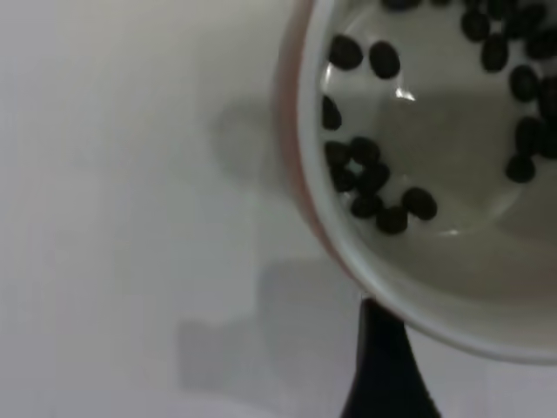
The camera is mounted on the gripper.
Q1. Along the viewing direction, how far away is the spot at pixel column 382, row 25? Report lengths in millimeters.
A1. 178 mm or so.

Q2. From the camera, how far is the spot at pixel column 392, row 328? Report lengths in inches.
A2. Close to 4.3 in.

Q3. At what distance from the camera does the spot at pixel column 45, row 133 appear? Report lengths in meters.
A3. Looks like 0.192 m.

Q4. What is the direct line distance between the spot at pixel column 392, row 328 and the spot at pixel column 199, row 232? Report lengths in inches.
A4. Close to 3.8 in.

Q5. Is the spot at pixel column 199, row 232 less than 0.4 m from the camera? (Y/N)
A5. Y.

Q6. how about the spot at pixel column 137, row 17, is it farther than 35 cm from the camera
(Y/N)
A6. N.

